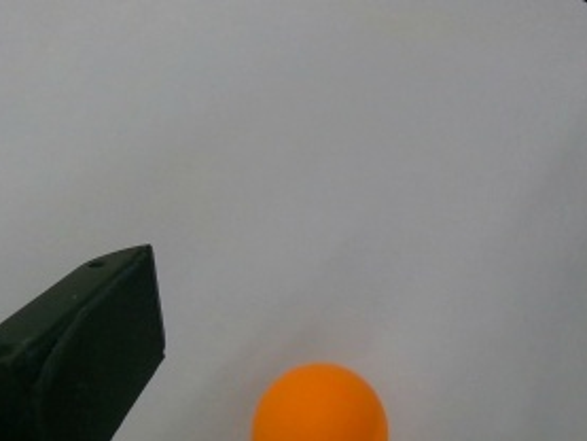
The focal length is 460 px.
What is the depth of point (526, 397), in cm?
17.4
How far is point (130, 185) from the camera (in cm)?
19.5
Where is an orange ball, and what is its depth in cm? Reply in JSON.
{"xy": [318, 427], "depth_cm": 12.3}
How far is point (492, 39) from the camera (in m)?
0.29
